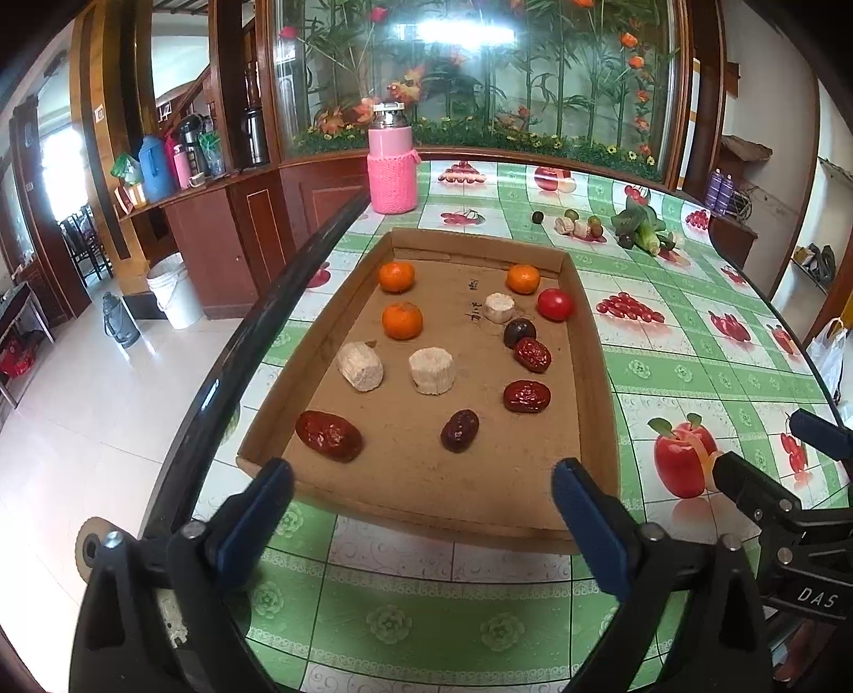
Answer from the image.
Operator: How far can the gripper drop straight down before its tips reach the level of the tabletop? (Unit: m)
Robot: 0.063 metres.
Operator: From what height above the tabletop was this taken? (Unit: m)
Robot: 0.182 metres.
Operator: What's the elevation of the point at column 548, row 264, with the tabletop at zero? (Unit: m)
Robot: 0.017 metres.
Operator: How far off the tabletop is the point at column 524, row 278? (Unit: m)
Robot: 0.021 metres.
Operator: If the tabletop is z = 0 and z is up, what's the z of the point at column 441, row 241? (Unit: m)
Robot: 0.025 metres.
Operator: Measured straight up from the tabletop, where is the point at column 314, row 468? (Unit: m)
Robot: 0.000 metres.
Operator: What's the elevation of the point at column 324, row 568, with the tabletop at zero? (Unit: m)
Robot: 0.000 metres.
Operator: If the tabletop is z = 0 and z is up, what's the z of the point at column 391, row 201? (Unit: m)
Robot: 0.020 metres.
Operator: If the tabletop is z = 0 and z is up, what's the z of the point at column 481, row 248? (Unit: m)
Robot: 0.023 metres.
